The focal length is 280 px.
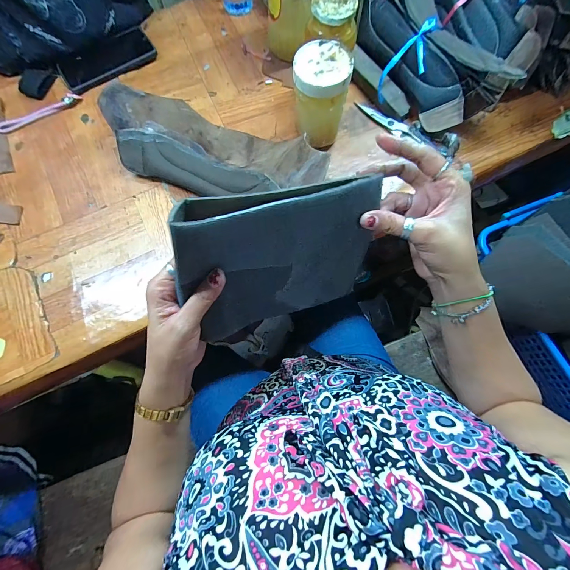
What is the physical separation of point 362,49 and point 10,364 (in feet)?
2.42

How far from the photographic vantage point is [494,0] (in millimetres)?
459

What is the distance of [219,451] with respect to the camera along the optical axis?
0.26 m

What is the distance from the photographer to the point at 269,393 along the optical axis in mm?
368

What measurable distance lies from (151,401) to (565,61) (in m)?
0.81

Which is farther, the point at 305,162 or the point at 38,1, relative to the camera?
the point at 38,1

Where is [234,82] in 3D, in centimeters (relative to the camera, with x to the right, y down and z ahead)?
(-9.3, -37.2, 51.9)

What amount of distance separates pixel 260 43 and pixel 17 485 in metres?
1.00

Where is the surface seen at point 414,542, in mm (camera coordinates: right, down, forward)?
(65, 130, 142)

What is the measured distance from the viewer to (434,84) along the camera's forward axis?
1.443 ft

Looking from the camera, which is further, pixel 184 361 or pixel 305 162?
pixel 305 162

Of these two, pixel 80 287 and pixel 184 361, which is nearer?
pixel 184 361

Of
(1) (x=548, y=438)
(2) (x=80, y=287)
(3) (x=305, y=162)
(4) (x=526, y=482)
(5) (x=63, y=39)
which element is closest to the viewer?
(4) (x=526, y=482)

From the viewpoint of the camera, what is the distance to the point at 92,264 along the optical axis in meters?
0.41

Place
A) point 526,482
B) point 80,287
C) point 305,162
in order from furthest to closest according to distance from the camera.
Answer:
point 80,287
point 305,162
point 526,482

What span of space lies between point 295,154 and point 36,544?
33.53 inches

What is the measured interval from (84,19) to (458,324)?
749mm

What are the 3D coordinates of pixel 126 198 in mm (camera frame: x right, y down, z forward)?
(-249, -136, 445)

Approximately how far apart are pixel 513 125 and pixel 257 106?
449 millimetres

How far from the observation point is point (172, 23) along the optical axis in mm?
554

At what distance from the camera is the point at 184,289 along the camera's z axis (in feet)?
0.80

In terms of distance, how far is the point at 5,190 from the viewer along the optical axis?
444 mm

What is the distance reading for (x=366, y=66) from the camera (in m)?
0.49
